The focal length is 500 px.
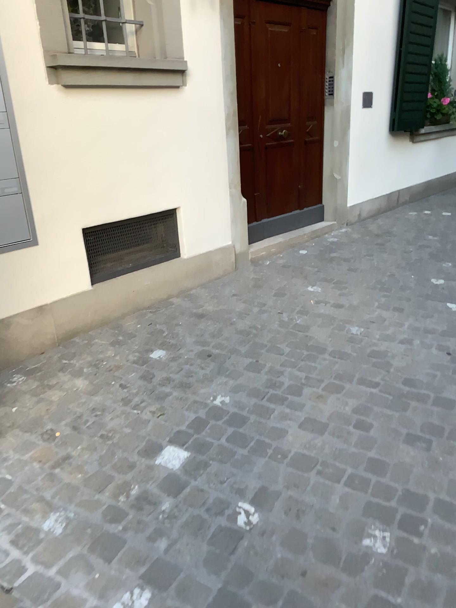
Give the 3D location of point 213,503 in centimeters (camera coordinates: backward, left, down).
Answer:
(-173, 5, 71)

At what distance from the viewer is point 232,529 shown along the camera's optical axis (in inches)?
64.1

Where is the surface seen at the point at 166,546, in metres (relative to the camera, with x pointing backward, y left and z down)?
(-1.58, 0.19, 0.78)

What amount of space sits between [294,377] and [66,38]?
7.01 ft

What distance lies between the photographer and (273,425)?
212 cm

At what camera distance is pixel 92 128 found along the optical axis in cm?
284

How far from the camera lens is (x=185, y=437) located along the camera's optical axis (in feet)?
6.80

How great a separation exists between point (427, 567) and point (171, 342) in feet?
5.82

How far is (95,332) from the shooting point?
3045 mm

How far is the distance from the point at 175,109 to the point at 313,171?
6.52 ft

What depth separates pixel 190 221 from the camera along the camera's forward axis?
11.8 feet

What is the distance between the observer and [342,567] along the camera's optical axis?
1479mm

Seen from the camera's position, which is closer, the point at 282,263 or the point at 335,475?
the point at 335,475

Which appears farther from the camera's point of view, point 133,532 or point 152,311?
point 152,311

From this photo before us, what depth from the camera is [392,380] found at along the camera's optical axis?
243 centimetres

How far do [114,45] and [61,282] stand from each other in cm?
164

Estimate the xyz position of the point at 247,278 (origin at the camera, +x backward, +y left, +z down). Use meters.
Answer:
(-3.86, -0.15, -0.15)

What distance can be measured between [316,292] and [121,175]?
153cm

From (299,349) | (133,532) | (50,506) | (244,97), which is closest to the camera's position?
(133,532)

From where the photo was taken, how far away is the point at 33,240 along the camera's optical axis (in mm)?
2656

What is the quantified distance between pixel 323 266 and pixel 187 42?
1912mm

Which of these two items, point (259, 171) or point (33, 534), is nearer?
point (33, 534)

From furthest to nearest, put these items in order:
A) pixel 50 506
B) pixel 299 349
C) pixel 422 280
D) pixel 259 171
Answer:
pixel 259 171 → pixel 422 280 → pixel 299 349 → pixel 50 506
